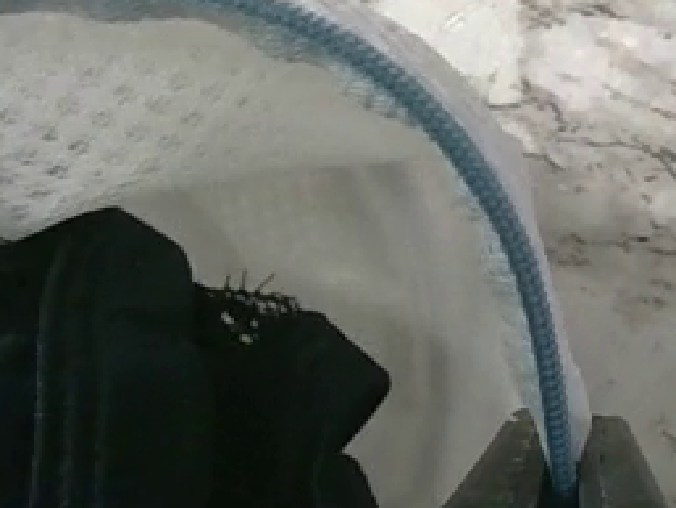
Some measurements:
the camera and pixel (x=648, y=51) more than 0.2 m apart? Yes
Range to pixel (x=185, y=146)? 0.146 m
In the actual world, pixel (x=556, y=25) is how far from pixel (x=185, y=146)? 0.134 m
